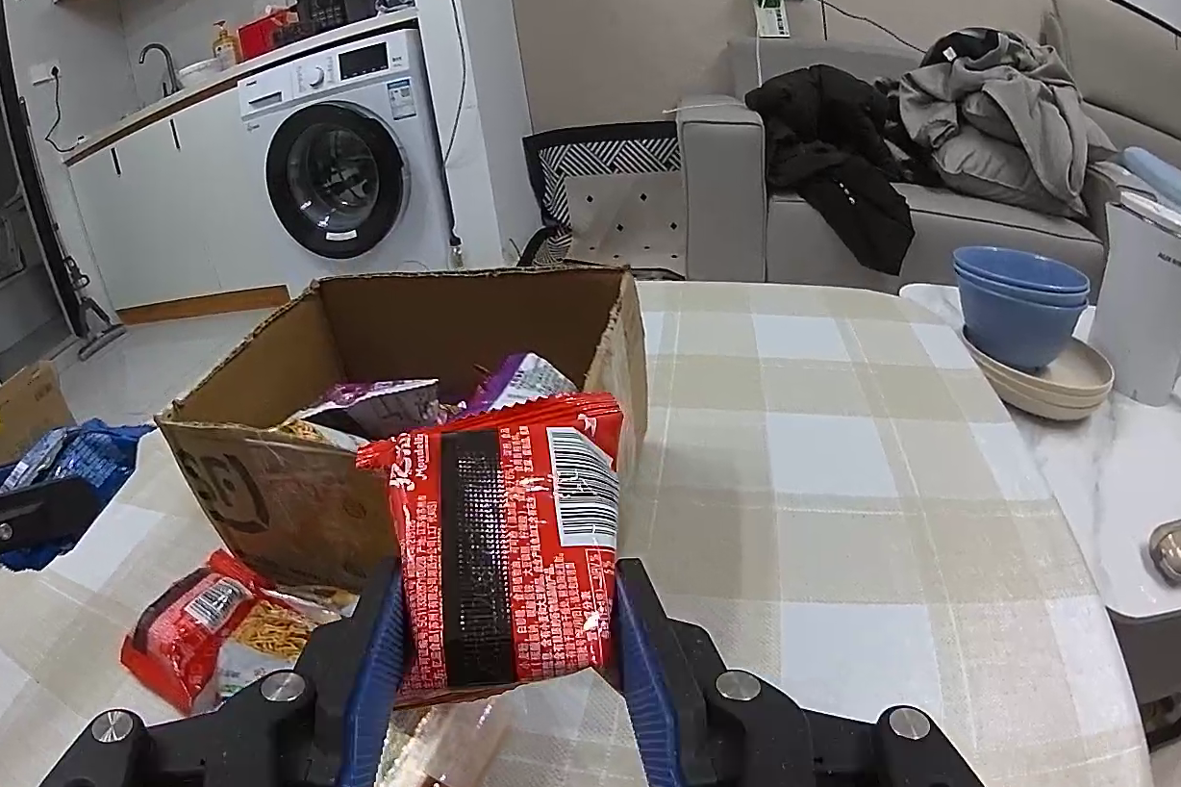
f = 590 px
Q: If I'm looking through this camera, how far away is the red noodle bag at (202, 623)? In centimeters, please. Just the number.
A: 24.9
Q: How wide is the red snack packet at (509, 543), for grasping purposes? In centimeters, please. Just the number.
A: 4.3
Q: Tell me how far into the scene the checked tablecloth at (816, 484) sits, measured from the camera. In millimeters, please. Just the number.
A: 308
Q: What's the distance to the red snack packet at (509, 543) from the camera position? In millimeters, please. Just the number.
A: 113
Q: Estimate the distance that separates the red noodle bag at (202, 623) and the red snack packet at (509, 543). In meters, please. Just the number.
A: 0.214
